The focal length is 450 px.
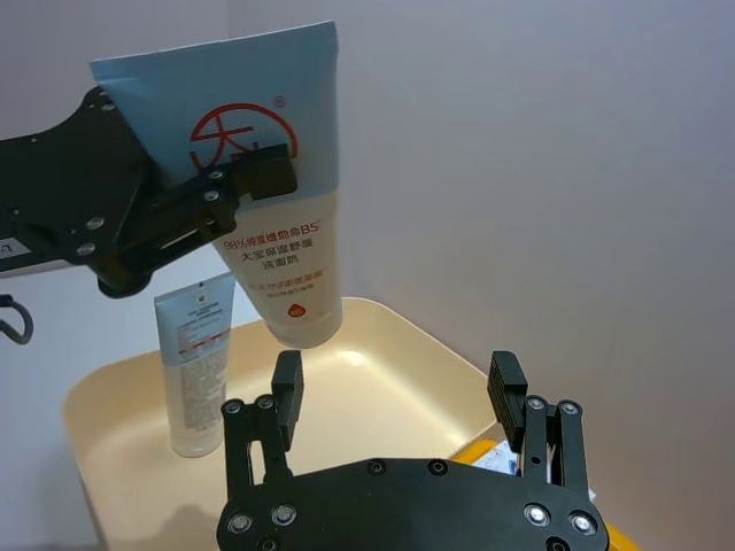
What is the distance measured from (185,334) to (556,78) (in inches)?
14.18

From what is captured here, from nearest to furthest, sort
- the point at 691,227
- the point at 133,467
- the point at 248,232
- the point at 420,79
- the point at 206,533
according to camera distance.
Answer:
the point at 248,232 → the point at 691,227 → the point at 206,533 → the point at 133,467 → the point at 420,79

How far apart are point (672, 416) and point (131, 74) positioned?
411mm

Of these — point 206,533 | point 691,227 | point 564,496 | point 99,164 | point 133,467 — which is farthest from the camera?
point 133,467

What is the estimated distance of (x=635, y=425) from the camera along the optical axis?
1.213 ft

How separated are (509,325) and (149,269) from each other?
1.179 feet

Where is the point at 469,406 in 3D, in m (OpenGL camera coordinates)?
(0.106, -0.140, -0.478)

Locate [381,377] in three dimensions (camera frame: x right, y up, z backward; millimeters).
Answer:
(15, -125, -556)

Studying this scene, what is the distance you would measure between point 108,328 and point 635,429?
59.5cm

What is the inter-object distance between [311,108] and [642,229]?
0.947 feet

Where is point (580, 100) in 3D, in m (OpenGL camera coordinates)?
(0.165, 0.137, -0.349)

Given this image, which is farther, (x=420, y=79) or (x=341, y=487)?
(x=420, y=79)

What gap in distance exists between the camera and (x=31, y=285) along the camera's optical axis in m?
0.642

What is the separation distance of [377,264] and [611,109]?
12.05 inches

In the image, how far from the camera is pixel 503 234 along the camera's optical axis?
1.391 feet

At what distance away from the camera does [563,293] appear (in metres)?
0.393

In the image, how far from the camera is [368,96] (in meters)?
0.515

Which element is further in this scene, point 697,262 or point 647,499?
point 647,499

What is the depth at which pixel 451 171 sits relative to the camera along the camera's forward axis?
1.484 ft

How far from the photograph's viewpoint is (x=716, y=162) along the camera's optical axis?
29.6 centimetres

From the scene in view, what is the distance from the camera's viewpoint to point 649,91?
315 millimetres

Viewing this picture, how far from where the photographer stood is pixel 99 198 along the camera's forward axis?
148mm
